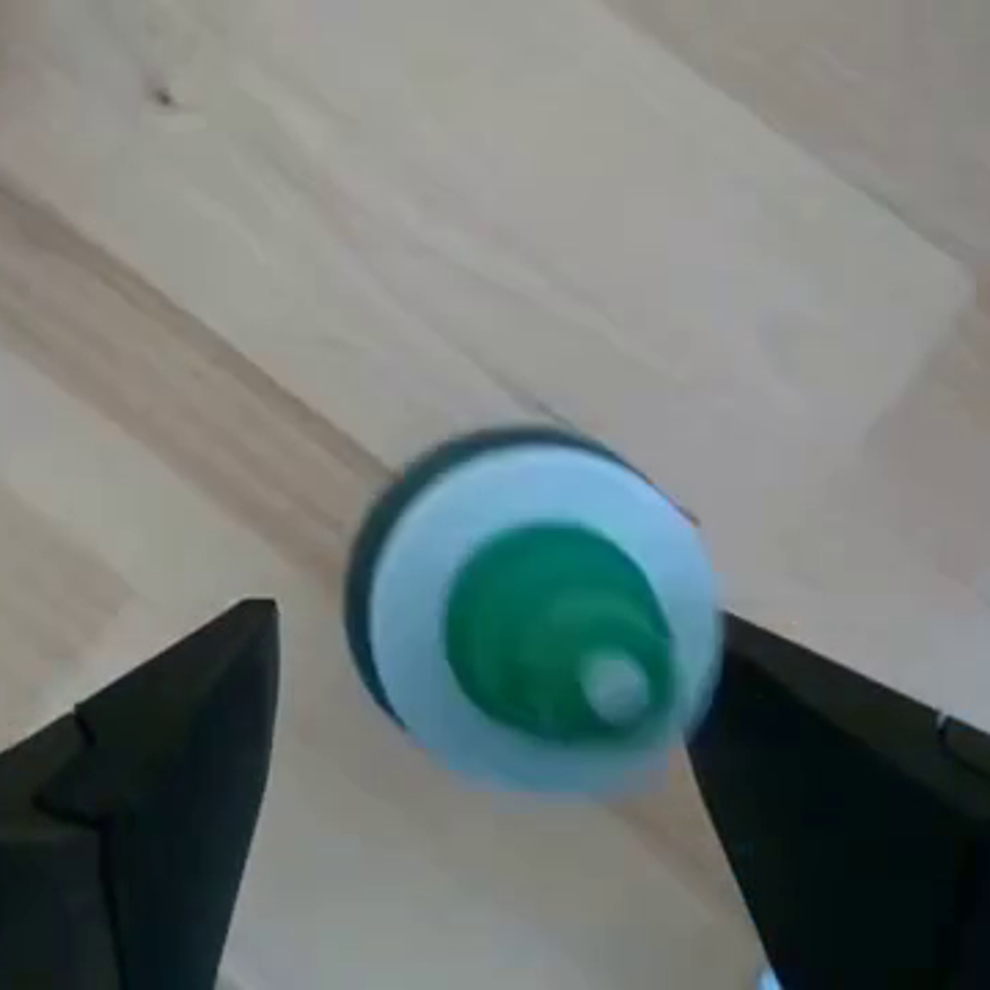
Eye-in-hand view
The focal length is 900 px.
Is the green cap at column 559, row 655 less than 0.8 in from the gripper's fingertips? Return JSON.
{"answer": false}
